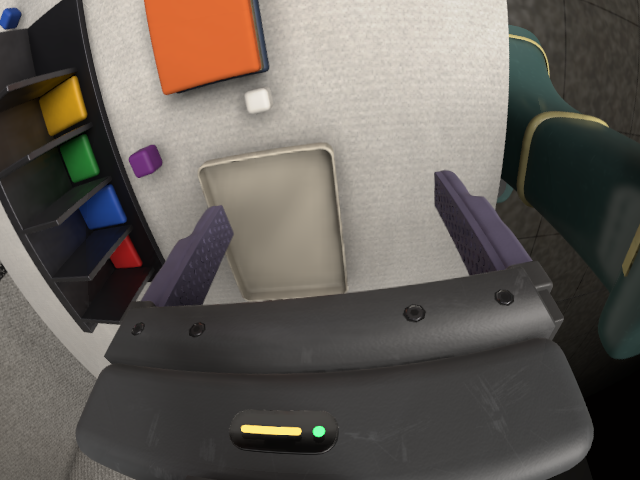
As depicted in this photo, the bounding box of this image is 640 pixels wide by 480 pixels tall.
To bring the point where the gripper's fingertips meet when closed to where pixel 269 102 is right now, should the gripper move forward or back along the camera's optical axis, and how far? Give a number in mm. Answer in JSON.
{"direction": "forward", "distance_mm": 127}

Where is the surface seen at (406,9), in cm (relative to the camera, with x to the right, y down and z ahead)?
(8.9, -23.8, 23.4)

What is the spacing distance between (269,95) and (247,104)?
0.96 inches

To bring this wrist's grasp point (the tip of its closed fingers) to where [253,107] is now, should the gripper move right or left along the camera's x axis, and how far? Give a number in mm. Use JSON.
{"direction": "left", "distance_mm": 71}

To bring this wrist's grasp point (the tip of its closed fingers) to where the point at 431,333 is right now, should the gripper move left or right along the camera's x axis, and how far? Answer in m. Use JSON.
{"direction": "right", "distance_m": 0.018}

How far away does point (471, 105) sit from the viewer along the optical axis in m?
0.29

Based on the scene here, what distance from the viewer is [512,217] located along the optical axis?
122.1 centimetres

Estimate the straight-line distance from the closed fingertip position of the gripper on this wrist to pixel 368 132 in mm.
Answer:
201

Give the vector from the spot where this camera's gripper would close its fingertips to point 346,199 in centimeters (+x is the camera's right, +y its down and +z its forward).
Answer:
(2.9, -3.1, 21.4)

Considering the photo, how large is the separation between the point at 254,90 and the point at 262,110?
23 mm

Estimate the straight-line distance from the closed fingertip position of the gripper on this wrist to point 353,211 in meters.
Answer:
0.23

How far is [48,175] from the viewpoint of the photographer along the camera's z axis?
0.942 feet

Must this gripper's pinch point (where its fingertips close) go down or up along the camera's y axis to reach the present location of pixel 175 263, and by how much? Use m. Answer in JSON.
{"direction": "down", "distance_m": 0.029}

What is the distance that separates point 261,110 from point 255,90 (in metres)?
0.02

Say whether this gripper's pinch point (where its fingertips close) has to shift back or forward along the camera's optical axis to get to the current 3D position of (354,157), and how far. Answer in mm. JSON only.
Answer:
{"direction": "forward", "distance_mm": 183}

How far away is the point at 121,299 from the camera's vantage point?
0.36 meters

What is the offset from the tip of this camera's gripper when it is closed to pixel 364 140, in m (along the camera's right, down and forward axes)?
(0.047, -0.094, 0.171)

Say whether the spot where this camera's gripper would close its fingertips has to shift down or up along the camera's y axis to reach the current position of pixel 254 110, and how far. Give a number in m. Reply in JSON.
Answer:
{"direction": "up", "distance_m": 0.114}

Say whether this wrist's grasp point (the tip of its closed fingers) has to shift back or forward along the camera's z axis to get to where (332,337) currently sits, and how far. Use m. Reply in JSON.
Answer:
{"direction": "back", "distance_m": 0.094}

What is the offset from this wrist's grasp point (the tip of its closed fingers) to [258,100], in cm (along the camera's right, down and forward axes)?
(-6.6, -12.2, 12.2)
